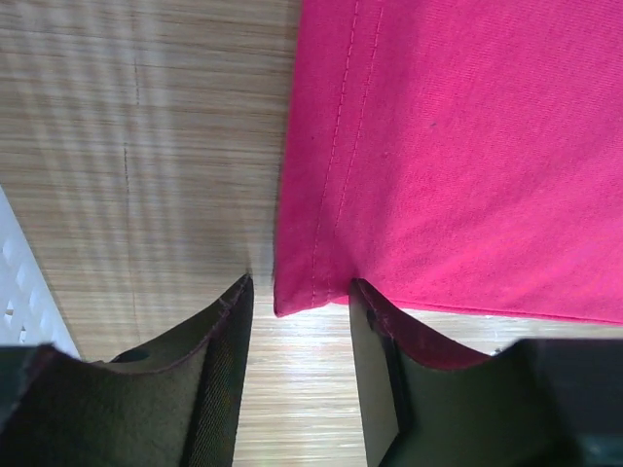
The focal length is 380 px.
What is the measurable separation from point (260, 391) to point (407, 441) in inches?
6.01

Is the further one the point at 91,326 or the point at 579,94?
the point at 91,326

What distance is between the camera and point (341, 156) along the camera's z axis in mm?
117

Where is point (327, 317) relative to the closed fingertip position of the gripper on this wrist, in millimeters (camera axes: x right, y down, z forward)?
(10, 18, 19)

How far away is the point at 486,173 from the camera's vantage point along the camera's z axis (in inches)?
4.92

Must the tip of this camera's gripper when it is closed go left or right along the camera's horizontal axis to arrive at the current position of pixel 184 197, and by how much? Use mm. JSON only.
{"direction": "left", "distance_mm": 38}

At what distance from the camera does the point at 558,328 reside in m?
0.19

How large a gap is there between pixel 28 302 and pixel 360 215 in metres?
0.11

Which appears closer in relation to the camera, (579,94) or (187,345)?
(187,345)

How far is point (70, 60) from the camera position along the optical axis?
0.10 meters

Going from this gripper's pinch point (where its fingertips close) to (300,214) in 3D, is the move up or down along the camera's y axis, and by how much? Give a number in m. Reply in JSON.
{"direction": "up", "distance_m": 0.025}

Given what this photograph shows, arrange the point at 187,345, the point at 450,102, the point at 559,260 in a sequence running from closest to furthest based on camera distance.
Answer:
1. the point at 187,345
2. the point at 450,102
3. the point at 559,260

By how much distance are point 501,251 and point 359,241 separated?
0.06 m

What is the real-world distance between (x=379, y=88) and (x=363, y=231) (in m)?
0.05

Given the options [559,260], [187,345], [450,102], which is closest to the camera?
[187,345]

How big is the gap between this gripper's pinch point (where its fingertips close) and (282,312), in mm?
16

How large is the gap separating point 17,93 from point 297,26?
0.08m

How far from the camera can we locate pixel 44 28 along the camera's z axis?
0.09 m

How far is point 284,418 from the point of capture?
22.7 centimetres

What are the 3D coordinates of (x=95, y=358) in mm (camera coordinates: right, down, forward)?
(-101, 57, 176)

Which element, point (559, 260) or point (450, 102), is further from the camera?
point (559, 260)

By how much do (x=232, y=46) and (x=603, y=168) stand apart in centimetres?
12.5

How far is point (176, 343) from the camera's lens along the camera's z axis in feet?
0.27

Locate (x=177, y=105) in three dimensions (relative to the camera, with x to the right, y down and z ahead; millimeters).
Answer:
(-37, -36, 105)

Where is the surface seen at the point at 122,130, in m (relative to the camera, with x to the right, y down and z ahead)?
(-0.054, -0.030, 0.108)

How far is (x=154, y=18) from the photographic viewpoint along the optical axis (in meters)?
0.09

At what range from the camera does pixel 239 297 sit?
119mm
